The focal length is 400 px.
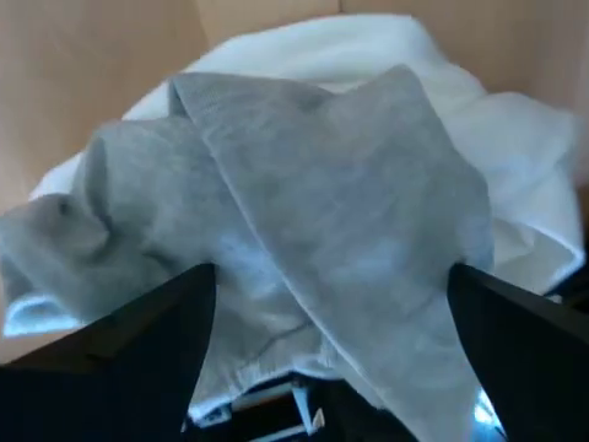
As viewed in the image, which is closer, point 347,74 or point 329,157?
point 329,157

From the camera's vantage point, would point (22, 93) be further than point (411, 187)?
Yes

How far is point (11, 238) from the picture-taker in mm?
96

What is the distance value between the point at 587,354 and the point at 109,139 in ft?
0.37

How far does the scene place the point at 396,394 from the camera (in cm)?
10.6

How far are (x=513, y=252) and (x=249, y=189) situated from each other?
0.10 metres

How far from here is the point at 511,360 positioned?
8.0 centimetres

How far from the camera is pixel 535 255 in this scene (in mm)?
138

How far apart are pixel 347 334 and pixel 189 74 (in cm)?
7.6

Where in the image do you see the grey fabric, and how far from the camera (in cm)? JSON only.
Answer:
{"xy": [273, 246], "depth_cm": 9.4}

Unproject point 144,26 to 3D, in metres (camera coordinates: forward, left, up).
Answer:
(0.127, 0.048, 0.062)

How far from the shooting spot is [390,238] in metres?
0.10

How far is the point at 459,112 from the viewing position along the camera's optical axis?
0.13 meters

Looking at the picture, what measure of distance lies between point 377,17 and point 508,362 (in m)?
0.11

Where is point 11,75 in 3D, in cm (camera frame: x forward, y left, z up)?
(12.7, 9.1, 4.7)

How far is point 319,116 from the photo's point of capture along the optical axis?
98 millimetres

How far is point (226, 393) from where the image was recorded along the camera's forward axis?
0.12 meters

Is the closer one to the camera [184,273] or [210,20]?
[184,273]
